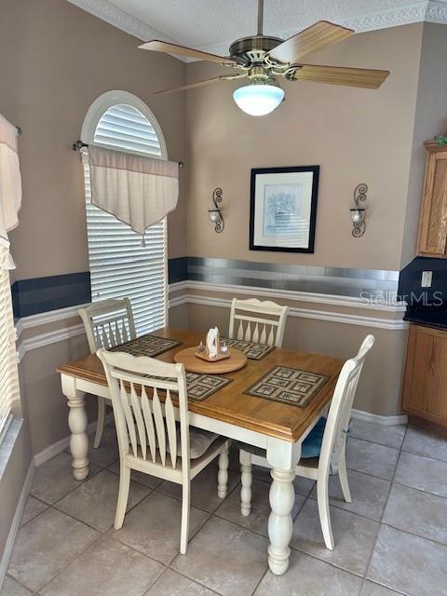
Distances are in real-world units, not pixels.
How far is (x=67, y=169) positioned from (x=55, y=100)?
1.41 feet

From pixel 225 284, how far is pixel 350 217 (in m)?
1.32

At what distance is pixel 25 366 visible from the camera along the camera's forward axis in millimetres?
2623

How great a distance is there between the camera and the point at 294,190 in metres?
3.49

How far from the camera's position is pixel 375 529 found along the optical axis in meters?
2.24

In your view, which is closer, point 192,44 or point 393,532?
point 393,532

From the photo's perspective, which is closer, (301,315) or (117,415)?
(117,415)

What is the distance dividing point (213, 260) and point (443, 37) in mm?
2490

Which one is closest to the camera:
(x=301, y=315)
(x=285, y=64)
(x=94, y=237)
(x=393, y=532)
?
(x=285, y=64)

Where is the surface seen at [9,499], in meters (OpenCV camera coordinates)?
(-1.09, 1.03, 2.09)

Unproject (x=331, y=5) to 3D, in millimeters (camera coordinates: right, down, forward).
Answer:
(746, -2013, 2812)

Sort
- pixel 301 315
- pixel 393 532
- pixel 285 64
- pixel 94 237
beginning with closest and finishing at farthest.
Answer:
pixel 285 64
pixel 393 532
pixel 94 237
pixel 301 315

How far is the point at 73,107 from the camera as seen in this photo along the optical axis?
9.06ft

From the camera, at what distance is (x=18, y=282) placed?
2.50 meters

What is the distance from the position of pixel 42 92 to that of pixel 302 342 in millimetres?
2727

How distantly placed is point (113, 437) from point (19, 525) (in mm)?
957

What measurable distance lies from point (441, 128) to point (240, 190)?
1658 mm

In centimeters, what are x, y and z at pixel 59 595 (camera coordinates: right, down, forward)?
(-73, 133, 183)

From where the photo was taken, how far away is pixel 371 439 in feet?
10.4

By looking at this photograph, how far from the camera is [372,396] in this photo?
11.2 feet

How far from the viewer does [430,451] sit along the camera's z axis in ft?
9.87

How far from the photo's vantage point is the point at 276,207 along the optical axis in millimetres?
3592

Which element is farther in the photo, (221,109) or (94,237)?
(221,109)
